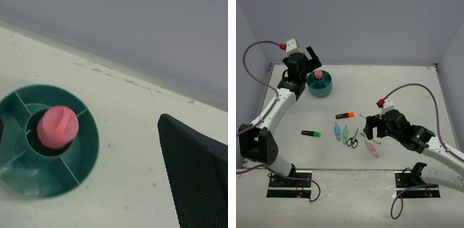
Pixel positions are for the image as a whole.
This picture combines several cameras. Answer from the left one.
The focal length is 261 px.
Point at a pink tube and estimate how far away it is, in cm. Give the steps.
Position in the image: (57, 126)
Edge pixels: (41, 143), (73, 111)
Size in pixels = √((73 - 41)² + (143 - 111)²) = 45 px
Physical size ≈ 5.1 cm
Distance = focal length × physical size / size in pixels = 261 × 5.1 / 45 = 29.6 cm
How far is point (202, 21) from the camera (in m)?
0.432
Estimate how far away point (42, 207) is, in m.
0.384
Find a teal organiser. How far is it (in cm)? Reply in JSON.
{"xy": [86, 145], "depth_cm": 37.1}
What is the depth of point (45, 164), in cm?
33.7
